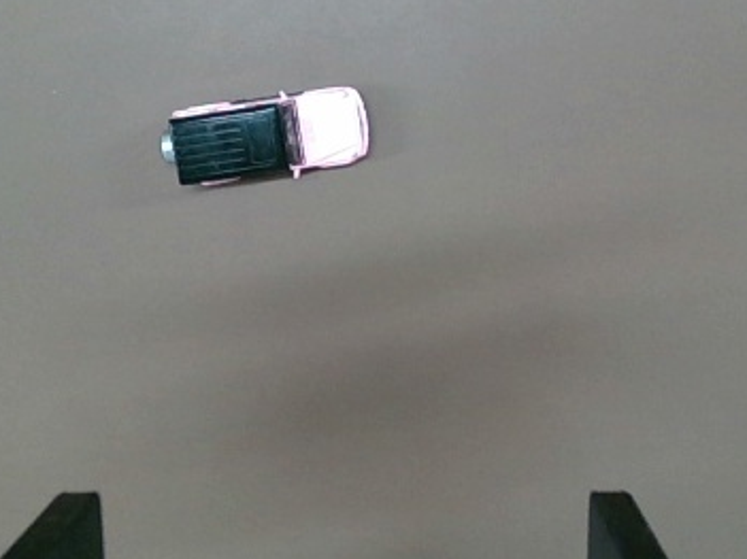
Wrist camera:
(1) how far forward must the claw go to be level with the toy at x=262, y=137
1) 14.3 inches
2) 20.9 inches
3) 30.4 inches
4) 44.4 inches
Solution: 1)
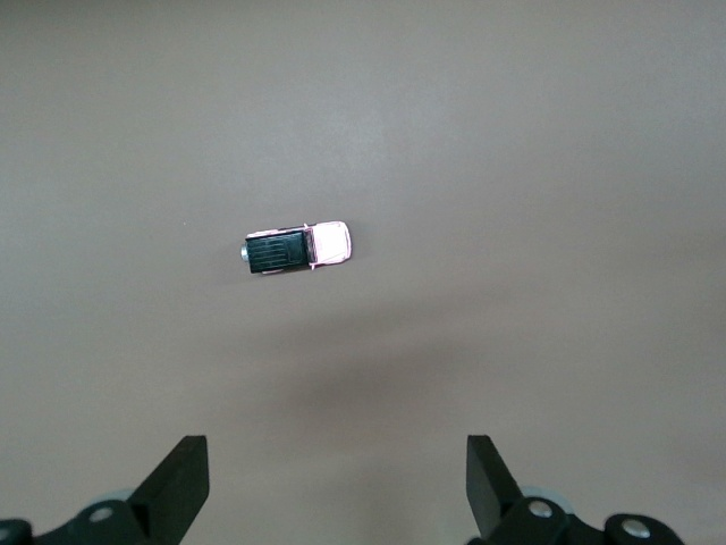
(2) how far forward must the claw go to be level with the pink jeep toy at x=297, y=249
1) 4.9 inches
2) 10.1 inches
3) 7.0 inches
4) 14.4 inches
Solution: 4)
